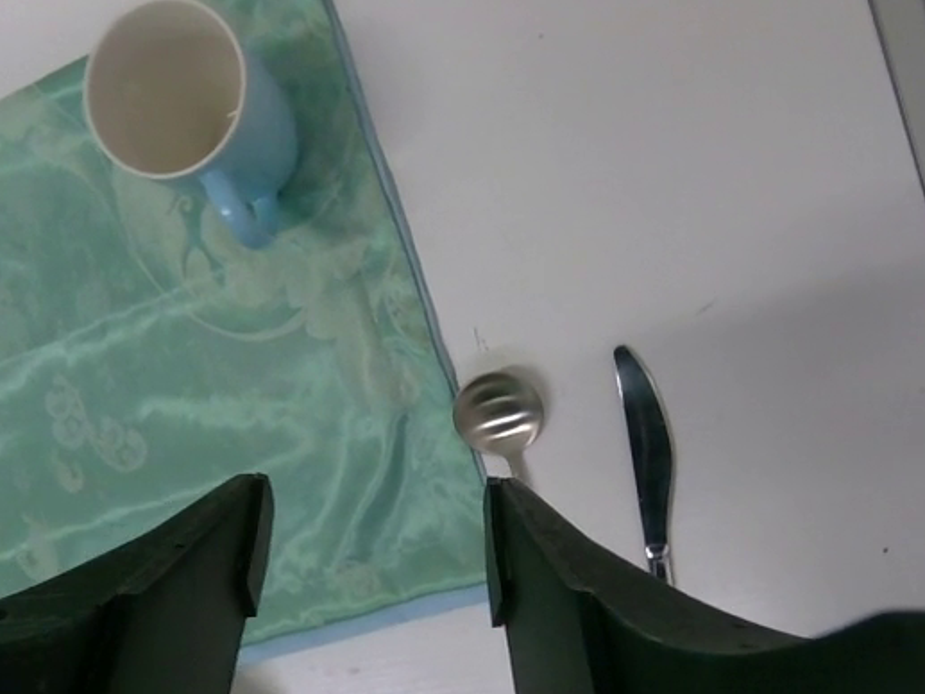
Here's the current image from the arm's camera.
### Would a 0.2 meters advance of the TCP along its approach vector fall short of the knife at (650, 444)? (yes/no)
no

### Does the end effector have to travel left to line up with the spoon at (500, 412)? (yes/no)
no

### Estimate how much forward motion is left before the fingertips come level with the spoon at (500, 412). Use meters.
The spoon at (500, 412): 0.160 meters.

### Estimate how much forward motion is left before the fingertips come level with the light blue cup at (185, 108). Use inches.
11.2 inches ahead.

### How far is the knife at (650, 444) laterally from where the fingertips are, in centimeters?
Estimate: 14.0 centimeters to the right.

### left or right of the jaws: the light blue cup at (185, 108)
Should be left.

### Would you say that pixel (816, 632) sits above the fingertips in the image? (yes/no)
No.

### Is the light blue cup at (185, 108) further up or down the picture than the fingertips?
In the picture, the light blue cup at (185, 108) appears further up.

